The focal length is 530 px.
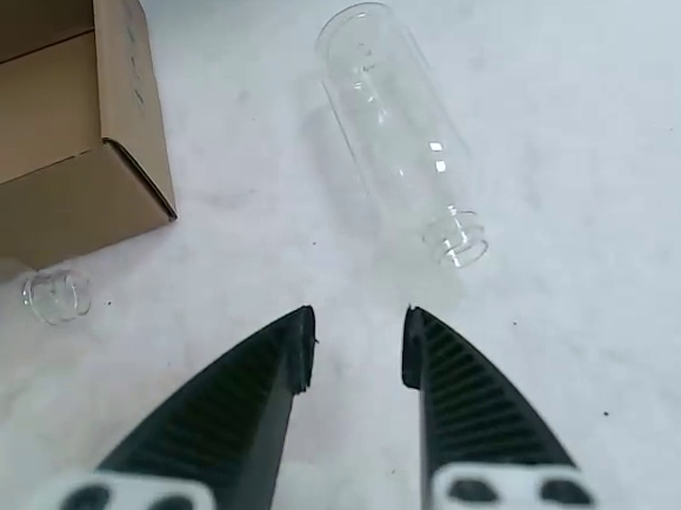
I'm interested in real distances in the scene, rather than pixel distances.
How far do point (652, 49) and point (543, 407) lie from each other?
165 millimetres

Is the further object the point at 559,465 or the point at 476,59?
the point at 476,59

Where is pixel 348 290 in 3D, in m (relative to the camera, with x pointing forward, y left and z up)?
(0.197, -0.003, -0.013)

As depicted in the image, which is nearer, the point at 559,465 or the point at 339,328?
the point at 559,465

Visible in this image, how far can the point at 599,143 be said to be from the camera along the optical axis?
211mm

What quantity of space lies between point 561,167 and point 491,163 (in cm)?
2.7

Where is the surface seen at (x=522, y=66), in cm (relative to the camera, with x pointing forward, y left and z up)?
(23.4, -8.1, 8.4)

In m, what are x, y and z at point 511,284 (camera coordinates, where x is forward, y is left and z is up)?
(0.189, -0.061, -0.011)

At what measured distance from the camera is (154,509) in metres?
0.07

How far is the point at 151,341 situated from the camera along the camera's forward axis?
198mm

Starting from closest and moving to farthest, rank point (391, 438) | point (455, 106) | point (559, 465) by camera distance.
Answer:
point (559, 465), point (391, 438), point (455, 106)

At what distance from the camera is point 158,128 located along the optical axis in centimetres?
24.0

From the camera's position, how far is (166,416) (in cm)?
9.4

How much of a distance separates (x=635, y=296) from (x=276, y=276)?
0.13m

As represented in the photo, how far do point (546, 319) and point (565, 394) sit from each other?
0.084 feet

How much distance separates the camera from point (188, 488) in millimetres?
76

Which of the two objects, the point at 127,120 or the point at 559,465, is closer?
the point at 559,465

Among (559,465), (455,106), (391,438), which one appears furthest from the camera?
(455,106)

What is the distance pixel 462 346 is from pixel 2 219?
176 mm

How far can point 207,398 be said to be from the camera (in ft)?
0.33

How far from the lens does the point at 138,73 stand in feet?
0.78

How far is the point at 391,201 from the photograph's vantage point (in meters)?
0.21

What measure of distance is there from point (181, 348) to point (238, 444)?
4.48 inches
